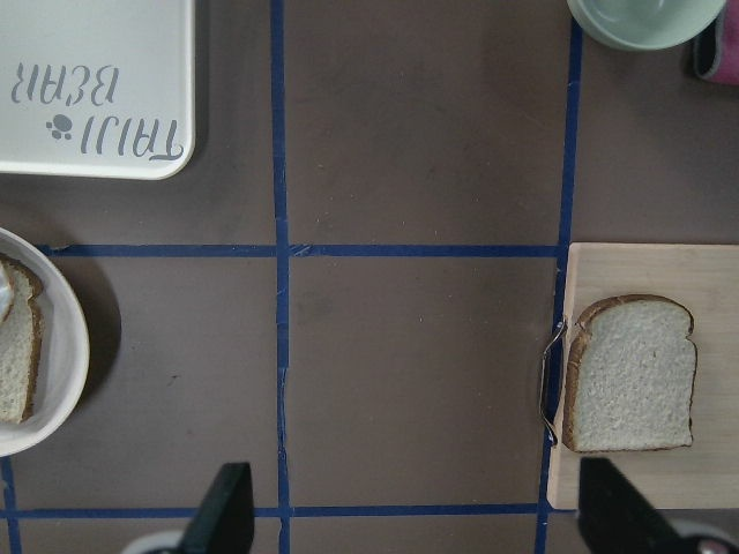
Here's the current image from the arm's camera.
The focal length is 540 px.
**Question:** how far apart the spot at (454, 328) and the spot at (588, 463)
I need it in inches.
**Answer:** roughly 12.6 inches

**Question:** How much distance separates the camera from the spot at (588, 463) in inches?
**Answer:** roughly 5.5 inches

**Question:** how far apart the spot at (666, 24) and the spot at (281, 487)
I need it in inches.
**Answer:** roughly 19.1 inches

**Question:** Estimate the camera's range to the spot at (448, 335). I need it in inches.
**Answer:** roughly 18.1 inches

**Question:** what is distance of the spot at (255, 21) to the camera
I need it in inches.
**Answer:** roughly 16.2 inches

